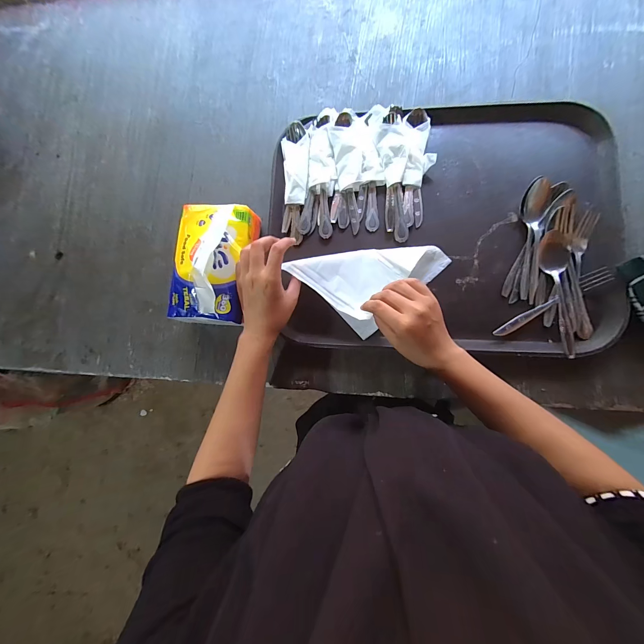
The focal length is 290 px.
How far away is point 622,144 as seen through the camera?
1.395 ft

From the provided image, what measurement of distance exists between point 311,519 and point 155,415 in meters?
1.554

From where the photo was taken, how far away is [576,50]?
0.450 m

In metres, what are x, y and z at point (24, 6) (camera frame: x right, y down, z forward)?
(-0.584, -0.619, 0.576)

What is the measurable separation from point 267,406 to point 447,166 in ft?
4.043

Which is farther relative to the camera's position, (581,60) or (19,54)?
(19,54)

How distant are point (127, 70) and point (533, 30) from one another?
2.304 feet

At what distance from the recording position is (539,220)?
1.362ft

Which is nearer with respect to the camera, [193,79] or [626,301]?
[626,301]

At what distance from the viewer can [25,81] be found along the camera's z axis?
0.564 meters

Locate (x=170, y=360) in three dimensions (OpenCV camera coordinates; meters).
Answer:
(-0.253, 0.064, 0.492)

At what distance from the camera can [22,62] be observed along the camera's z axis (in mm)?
566

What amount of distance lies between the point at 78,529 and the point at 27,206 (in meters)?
1.502

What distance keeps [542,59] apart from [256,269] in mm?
552

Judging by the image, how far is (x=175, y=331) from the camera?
492mm

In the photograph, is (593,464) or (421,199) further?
(421,199)

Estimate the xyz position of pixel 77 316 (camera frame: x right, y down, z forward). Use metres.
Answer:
(-0.436, -0.010, 0.522)

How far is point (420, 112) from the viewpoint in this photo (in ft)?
1.439

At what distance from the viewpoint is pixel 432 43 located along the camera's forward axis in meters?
0.481

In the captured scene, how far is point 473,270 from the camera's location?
430 mm

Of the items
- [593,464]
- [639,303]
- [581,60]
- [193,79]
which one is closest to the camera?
[593,464]

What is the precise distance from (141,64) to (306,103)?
33.0cm

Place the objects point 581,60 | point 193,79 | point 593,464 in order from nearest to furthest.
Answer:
point 593,464
point 581,60
point 193,79
